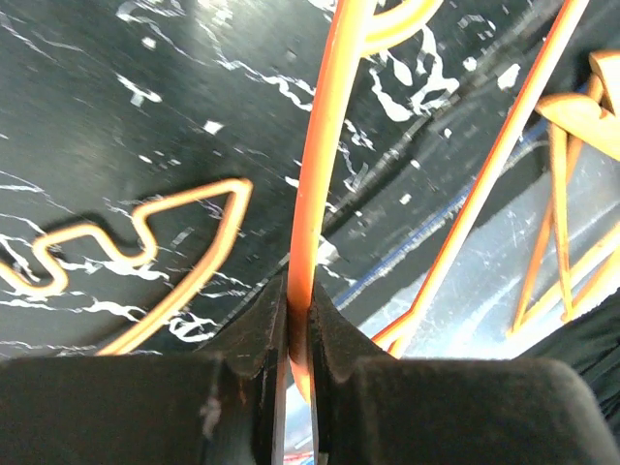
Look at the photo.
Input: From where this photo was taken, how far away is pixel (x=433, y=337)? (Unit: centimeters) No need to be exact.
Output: about 46cm
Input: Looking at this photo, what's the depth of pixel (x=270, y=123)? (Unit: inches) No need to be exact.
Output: about 7in
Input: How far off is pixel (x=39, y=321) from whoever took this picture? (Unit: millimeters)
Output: about 214mm
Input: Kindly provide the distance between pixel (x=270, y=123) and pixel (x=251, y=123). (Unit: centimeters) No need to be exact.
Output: about 1cm
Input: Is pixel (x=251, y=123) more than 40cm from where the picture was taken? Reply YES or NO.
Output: NO
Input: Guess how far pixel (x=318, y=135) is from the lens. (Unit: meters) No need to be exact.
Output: about 0.09m
